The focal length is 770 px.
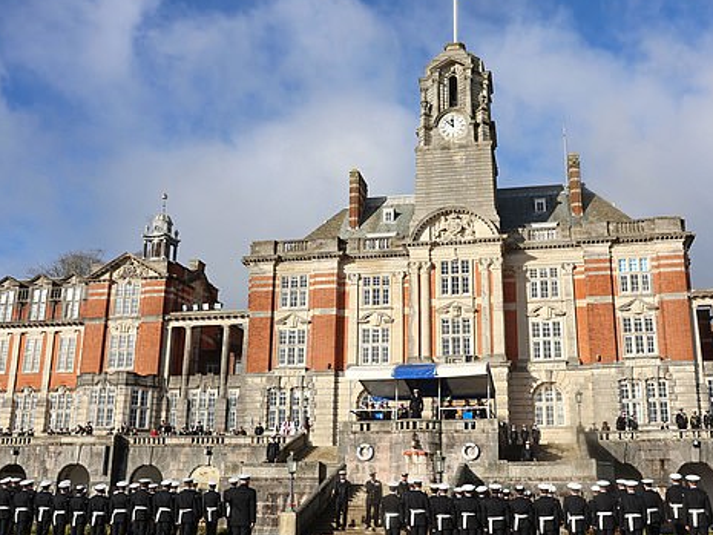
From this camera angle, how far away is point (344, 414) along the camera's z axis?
4861 centimetres

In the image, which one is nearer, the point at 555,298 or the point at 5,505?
the point at 5,505

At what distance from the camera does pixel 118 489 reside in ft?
73.0

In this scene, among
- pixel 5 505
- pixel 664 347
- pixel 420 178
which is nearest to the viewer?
pixel 5 505

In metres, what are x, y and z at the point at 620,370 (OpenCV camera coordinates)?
(15.78, 6.14, 45.44)

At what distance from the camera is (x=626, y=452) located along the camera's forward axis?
39552 mm

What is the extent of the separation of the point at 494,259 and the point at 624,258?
810 centimetres

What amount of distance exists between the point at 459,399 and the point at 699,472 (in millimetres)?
14163

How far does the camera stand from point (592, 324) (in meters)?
46.7

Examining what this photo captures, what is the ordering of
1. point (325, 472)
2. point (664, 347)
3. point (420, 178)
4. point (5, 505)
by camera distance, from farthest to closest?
point (420, 178), point (664, 347), point (325, 472), point (5, 505)

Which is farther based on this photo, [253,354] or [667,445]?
[253,354]

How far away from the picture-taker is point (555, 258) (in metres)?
49.0

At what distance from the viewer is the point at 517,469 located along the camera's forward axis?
109 ft

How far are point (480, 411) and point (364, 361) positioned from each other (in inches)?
418

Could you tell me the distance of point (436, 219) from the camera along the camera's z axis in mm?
50358

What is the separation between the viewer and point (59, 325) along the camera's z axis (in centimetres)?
5702

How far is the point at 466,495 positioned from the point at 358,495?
14091 mm

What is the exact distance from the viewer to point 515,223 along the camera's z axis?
53.4 meters

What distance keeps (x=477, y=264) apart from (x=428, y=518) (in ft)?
99.3

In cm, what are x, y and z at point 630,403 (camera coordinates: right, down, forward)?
(1623, 807, 4485)

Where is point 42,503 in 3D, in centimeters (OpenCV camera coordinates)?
(-900, 678, 2259)

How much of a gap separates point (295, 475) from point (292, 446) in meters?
6.83

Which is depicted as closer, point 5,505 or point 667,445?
point 5,505
